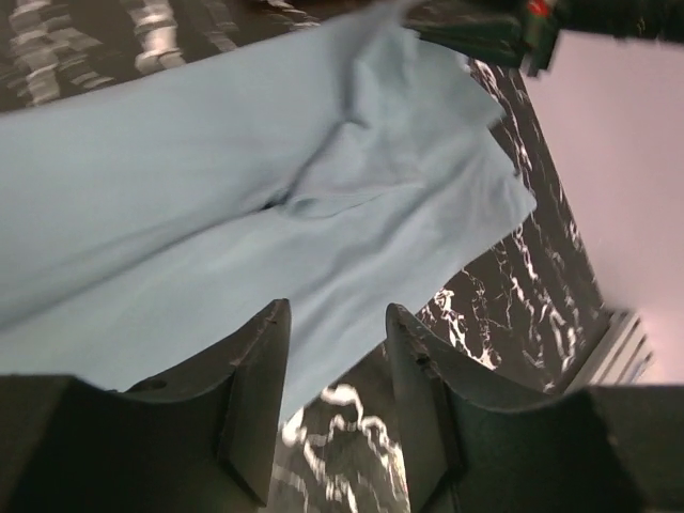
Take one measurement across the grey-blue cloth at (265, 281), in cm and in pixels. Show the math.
Actual size: about 24.6 cm
Endpoints: (199, 62), (302, 404)
Apparent size = sqrt((302 - 199)^2 + (404 - 62)^2) = 357 px
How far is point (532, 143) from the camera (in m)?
0.49
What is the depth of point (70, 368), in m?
0.23
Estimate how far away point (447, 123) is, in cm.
40.2
